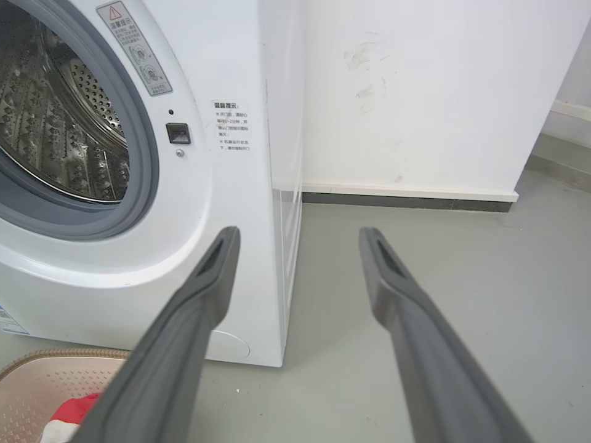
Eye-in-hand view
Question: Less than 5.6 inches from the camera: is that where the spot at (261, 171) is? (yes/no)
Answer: No.

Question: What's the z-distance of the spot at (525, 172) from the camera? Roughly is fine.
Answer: 46 inches from the camera.

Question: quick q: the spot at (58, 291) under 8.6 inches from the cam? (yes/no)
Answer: No.

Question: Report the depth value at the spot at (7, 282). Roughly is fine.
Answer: Close to 19 inches.

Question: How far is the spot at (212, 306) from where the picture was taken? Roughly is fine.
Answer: Roughly 3 inches from the viewpoint.

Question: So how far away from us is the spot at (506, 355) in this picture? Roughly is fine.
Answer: Looks like 24 inches.

